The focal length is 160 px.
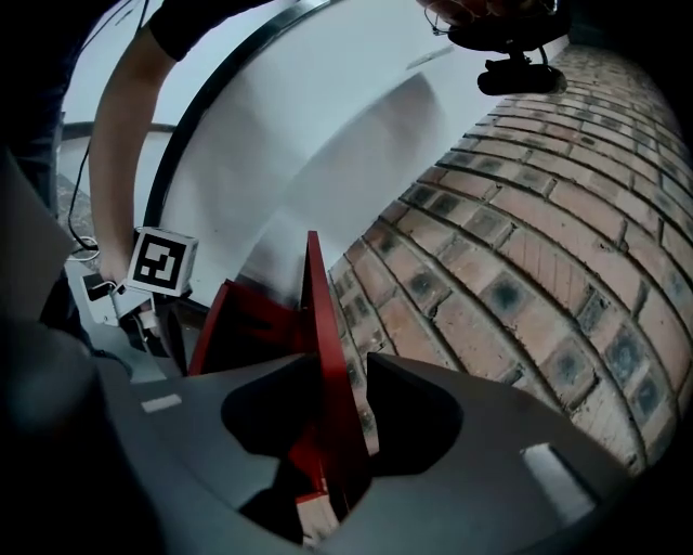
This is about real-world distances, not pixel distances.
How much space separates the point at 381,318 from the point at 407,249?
11.8 centimetres

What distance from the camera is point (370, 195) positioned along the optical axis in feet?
1.053

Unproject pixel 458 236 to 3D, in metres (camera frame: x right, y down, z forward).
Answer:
(0.159, -0.055, 0.203)

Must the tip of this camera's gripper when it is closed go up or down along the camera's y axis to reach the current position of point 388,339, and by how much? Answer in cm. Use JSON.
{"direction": "down", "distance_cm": 3.7}

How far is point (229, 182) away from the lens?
0.355 m

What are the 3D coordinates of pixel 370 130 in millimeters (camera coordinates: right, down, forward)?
(47, -279, 254)

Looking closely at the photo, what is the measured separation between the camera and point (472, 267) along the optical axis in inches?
6.84

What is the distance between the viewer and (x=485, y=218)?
181mm

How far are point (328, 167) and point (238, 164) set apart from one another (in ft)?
0.869

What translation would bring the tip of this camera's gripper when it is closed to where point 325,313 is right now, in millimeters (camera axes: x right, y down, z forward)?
(-8, -25, 9)

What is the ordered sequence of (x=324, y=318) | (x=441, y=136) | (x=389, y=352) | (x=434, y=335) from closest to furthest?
(x=324, y=318) → (x=434, y=335) → (x=389, y=352) → (x=441, y=136)

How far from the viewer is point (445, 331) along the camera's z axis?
0.553ft

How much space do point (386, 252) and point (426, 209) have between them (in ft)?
0.346

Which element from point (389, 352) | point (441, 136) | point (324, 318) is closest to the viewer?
point (324, 318)

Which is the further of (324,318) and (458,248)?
(458,248)

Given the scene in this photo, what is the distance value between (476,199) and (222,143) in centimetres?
57.5

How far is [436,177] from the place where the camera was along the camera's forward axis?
0.907 ft

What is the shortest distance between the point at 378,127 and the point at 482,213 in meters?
0.247

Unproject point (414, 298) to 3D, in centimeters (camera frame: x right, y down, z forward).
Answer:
(9.4, 3.2, 21.6)

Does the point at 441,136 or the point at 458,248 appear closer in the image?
the point at 458,248

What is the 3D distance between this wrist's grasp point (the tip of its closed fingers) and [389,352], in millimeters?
130

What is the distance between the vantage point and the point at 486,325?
139mm

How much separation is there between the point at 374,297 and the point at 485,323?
6.43 inches

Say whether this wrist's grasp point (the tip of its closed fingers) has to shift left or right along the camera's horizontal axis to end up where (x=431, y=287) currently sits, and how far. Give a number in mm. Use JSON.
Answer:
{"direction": "right", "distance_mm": 121}

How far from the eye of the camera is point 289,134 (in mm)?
316

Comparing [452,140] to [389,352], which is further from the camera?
[452,140]

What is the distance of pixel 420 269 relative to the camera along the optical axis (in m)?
0.227
